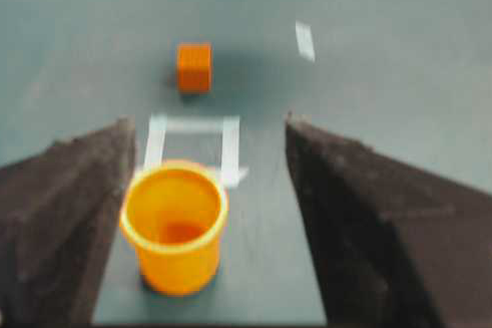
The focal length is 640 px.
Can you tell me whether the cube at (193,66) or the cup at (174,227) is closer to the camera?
cup

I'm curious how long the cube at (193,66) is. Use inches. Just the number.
1.6

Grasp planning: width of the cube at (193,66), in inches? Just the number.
1.1

